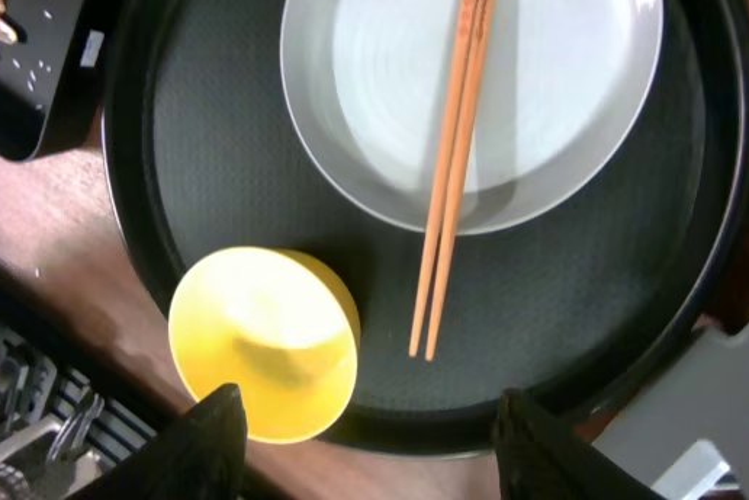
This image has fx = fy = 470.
To reach the yellow bowl @ column 263, row 316, the small black tray @ column 28, row 122 would have to move horizontally in the image, toward the right.
Sliding the small black tray @ column 28, row 122 over to the yellow bowl @ column 263, row 316 would move it in the image in this vertical direction: down.
